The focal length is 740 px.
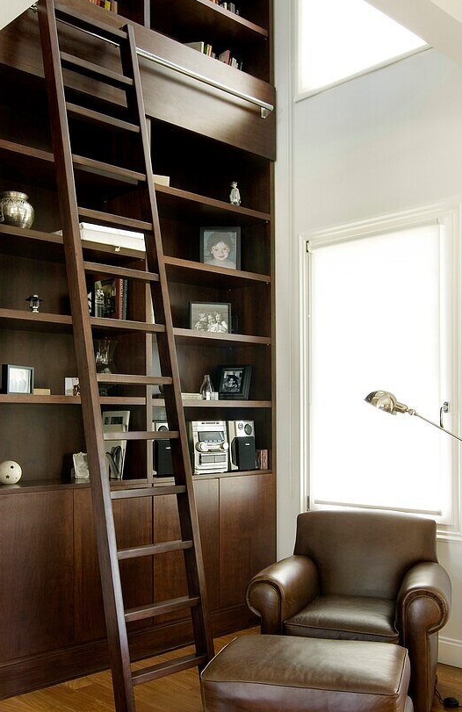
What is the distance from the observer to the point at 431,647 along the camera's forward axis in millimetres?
2779

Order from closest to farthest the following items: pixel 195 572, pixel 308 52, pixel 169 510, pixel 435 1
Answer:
pixel 435 1
pixel 195 572
pixel 169 510
pixel 308 52

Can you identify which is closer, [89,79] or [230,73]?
[89,79]

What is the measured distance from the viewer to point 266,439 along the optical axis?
4433 mm

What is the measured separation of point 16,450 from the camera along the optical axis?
3591 millimetres

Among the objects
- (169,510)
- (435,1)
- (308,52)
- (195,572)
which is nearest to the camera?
(435,1)

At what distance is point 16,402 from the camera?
3.21 m

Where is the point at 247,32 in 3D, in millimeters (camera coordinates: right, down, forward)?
(93, -1920, 4547)

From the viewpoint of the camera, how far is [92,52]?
353cm

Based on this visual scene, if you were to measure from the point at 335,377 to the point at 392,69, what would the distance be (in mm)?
1636

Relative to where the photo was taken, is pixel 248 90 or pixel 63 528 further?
pixel 248 90

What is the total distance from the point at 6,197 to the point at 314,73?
2.04 metres

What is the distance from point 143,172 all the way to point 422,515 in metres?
2.16

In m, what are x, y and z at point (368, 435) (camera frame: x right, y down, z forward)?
(0.74, 0.43, 4.00)

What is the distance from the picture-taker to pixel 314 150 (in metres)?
4.35

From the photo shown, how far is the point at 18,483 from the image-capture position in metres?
3.46

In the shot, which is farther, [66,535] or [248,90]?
[248,90]

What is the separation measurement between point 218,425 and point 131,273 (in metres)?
1.25

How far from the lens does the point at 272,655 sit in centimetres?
235

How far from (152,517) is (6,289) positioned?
1.35m

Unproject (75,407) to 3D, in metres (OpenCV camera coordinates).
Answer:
(-0.81, 0.27, 3.86)

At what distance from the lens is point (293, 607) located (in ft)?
10.0

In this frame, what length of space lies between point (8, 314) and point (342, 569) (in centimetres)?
189
